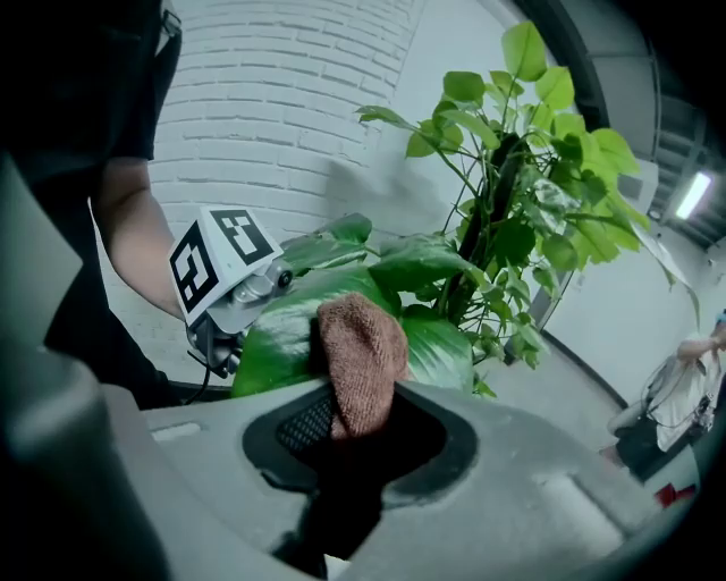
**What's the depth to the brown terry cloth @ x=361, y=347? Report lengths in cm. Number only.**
9.3

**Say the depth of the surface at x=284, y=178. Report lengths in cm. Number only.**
42.9

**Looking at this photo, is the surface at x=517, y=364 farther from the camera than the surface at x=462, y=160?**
yes

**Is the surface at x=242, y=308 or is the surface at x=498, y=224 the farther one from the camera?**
surface at x=498, y=224

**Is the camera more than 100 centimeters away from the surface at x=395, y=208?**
no

